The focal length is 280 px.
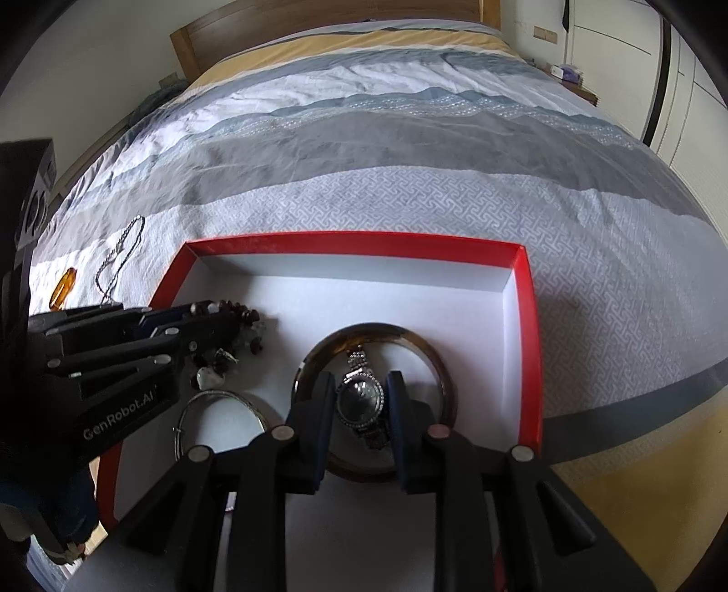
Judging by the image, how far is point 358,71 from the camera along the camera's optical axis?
457mm

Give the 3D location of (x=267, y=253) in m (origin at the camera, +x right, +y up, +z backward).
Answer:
(-0.054, 0.030, -0.153)

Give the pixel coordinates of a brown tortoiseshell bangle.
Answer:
(437, 360)

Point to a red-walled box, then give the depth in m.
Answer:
[528,319], 0.098 m

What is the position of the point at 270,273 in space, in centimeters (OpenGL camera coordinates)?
(-5.5, 2.1, -16.6)

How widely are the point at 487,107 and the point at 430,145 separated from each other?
0.548 ft

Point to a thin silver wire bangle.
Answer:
(219,401)

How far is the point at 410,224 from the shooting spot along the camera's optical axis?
0.168m

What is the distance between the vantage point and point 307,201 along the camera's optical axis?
0.196 meters

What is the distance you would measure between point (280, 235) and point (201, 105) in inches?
34.74

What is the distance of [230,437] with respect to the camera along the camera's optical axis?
0.406 ft

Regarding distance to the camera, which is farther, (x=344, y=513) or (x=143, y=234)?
(x=143, y=234)

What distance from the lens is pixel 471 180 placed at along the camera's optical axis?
18.3 cm

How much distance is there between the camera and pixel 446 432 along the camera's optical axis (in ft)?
0.250

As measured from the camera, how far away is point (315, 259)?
0.150m

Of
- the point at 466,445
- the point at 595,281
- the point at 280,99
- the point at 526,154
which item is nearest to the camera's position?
the point at 466,445

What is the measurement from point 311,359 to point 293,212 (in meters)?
0.116

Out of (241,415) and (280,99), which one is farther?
(280,99)

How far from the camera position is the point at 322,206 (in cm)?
18.9

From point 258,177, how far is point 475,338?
23.2 cm

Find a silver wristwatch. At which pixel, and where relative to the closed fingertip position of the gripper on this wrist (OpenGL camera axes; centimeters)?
(362,401), offset (0.0, -0.4, 1.4)
